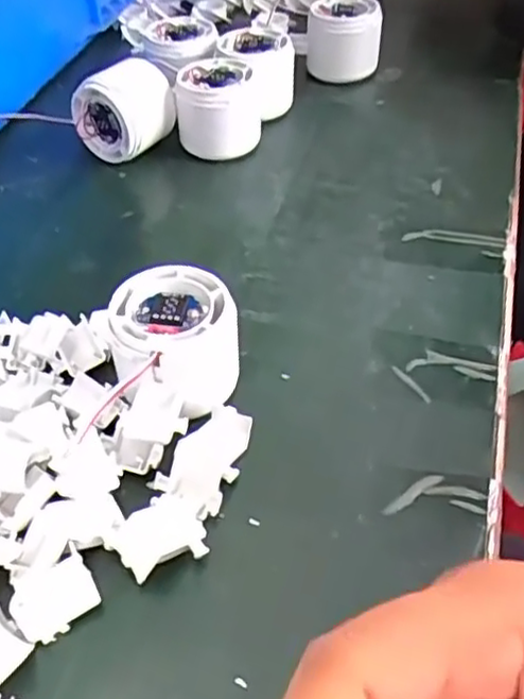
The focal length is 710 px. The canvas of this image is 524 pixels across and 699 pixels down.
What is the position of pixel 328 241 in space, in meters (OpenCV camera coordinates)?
(0.039, -0.064, 0.426)

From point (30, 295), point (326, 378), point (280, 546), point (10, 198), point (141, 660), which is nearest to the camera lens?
point (141, 660)

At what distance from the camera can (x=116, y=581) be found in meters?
0.272

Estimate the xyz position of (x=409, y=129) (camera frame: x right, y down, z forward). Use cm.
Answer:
(10.9, -16.3, 53.0)

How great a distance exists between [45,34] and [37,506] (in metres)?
0.454

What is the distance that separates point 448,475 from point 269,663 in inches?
4.35

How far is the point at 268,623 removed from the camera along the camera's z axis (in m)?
0.266

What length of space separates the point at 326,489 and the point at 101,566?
9.9cm

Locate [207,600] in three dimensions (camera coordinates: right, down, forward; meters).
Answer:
(-0.021, 0.096, 0.270)

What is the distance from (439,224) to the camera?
44.0 centimetres

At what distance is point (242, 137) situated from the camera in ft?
1.621

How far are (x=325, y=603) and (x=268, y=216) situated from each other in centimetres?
25.1

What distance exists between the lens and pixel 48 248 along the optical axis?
42.7 centimetres

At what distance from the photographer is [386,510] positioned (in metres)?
0.299

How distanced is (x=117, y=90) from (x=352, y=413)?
0.892 feet

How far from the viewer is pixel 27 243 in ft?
1.438

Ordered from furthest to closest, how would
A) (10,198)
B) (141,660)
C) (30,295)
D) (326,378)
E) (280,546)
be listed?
(10,198) → (30,295) → (326,378) → (280,546) → (141,660)

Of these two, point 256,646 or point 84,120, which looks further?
point 84,120

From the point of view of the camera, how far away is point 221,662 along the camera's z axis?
255mm

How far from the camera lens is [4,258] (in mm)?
439

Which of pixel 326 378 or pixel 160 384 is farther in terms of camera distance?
pixel 326 378

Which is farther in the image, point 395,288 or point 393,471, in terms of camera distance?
point 395,288

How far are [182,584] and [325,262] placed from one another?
21.0cm
